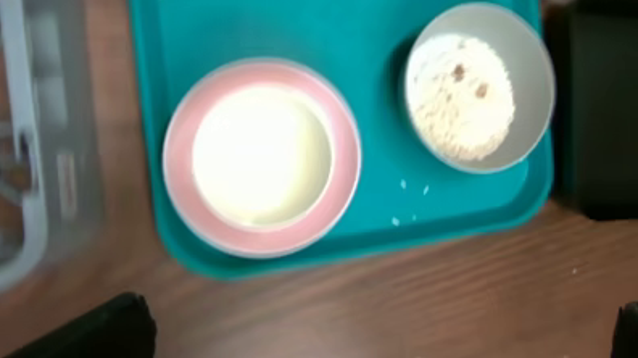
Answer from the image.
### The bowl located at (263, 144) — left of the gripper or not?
yes

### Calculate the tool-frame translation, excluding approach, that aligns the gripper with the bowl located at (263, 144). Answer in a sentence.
It's 8.1 cm to the left and 8.5 cm down in the gripper's frame.

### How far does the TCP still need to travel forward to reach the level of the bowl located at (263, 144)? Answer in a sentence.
Ignoring sideways offset, the bowl located at (263, 144) is ahead of the fingertips along the approach axis by 23.9 cm.

